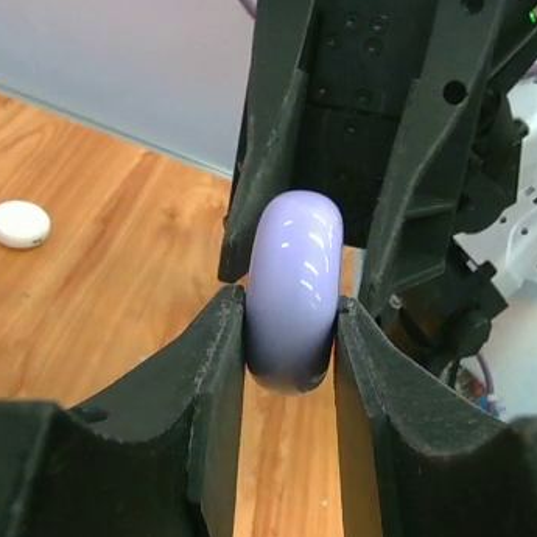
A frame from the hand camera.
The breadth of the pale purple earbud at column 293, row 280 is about 20 mm.
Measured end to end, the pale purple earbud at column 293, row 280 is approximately 44 mm.
